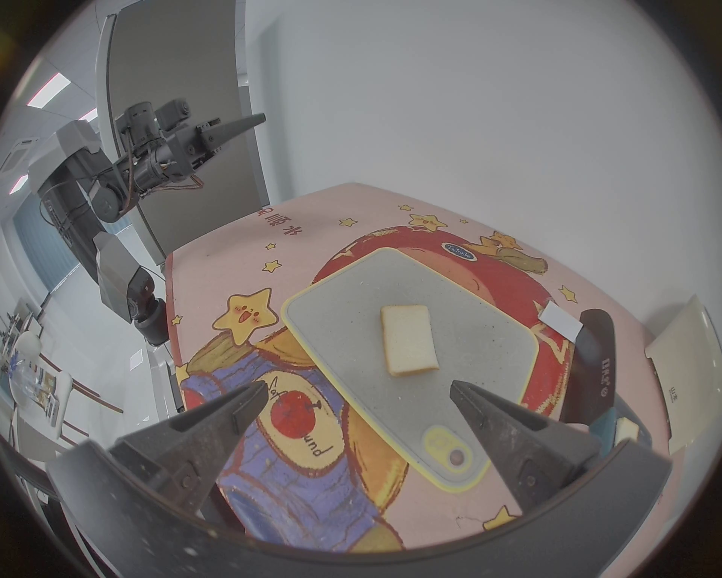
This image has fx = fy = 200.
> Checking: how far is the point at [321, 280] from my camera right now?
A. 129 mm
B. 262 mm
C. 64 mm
B.
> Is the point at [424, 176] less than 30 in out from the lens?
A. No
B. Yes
B.
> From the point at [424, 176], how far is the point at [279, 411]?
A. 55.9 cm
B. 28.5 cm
A.
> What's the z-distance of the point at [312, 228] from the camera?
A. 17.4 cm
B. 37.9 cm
B.
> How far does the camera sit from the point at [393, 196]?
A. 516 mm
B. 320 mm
A.
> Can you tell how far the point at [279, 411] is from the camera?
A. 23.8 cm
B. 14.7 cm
B.
